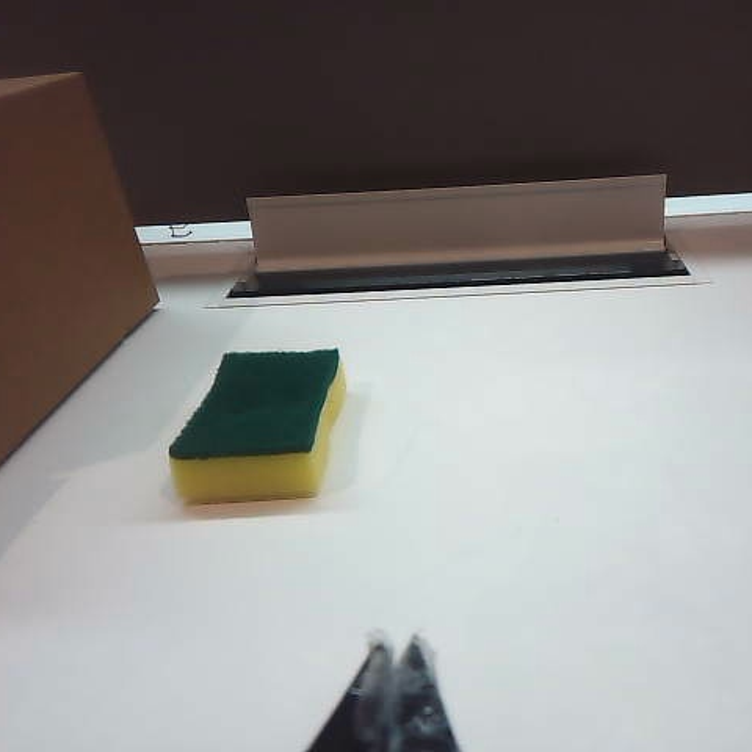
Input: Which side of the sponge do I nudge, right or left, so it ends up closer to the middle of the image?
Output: left
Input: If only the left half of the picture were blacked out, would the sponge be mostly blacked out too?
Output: yes
